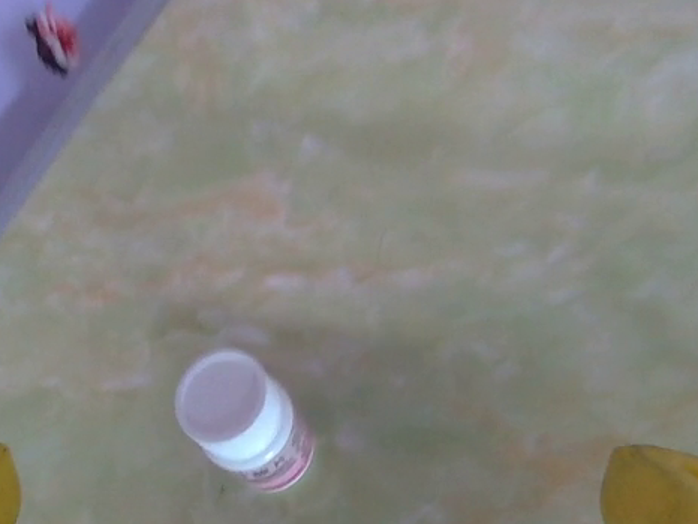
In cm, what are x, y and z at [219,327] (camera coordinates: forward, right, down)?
(22.0, -4.9, 2.5)

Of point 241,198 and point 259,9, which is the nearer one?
point 241,198

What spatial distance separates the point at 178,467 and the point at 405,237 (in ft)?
0.381

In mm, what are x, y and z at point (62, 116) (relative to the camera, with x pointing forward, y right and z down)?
(339, -172, -88)

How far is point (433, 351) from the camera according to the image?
20.2 cm

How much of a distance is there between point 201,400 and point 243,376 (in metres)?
0.012

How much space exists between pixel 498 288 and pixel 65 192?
20.4 centimetres

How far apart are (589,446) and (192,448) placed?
4.92 inches

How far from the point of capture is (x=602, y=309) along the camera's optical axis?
20.1cm

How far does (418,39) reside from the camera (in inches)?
11.39

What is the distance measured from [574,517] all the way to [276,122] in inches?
7.82

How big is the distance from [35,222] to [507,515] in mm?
233

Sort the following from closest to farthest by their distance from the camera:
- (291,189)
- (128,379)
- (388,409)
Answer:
1. (388,409)
2. (128,379)
3. (291,189)

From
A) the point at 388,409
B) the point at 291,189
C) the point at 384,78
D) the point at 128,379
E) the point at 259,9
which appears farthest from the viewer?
the point at 259,9

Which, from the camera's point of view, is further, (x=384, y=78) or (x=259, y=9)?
(x=259, y=9)

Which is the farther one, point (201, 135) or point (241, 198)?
point (201, 135)

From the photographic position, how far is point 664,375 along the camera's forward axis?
0.187 meters

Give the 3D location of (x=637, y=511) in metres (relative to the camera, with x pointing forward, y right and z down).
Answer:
(0.089, 0.042, 0.036)

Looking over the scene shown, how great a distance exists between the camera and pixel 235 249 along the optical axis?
23.8cm

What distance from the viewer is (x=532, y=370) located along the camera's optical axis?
19.4 cm

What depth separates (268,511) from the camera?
182mm

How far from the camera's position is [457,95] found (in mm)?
265

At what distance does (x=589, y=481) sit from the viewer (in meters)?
0.174
